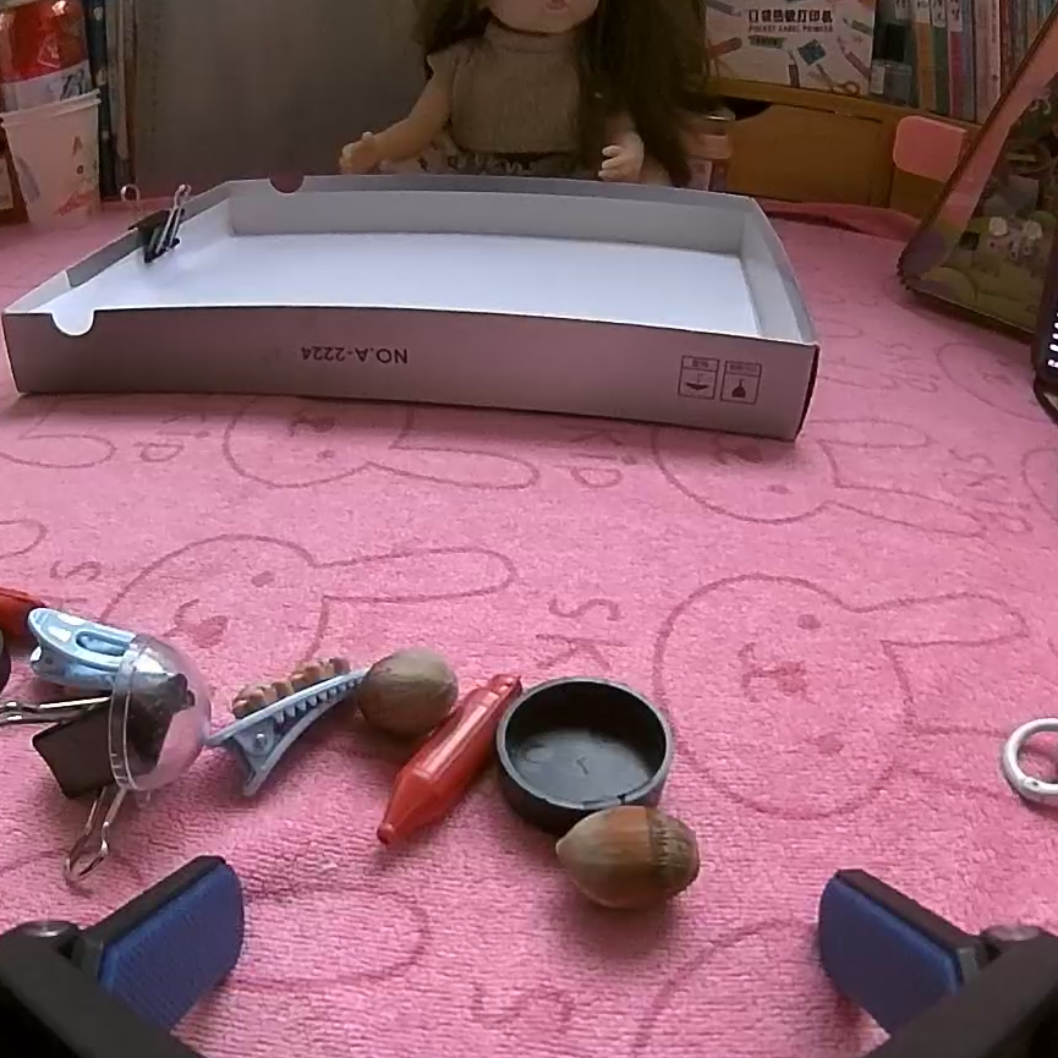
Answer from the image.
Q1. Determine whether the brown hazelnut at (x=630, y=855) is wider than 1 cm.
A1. yes

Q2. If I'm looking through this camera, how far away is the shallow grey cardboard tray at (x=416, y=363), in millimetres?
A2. 290 mm

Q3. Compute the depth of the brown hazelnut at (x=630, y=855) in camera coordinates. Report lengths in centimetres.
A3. 14.9 cm

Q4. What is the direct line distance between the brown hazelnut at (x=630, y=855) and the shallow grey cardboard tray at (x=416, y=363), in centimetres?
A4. 20.0 cm

